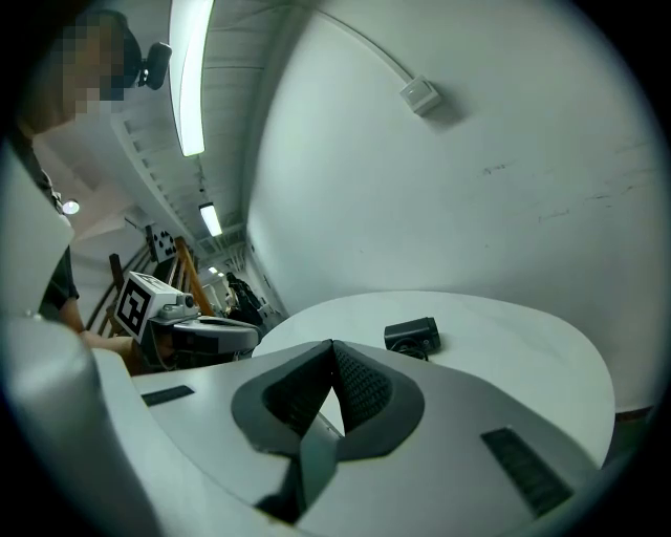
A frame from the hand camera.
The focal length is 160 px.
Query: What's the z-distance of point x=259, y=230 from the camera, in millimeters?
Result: 2317 mm.
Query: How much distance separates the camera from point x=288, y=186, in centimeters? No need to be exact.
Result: 108 cm.
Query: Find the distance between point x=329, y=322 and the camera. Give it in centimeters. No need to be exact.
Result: 69 cm.
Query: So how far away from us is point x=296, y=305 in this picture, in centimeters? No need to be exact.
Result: 228 cm.
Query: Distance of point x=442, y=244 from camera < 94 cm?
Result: Yes.
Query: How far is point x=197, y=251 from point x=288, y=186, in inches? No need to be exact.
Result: 155 in.
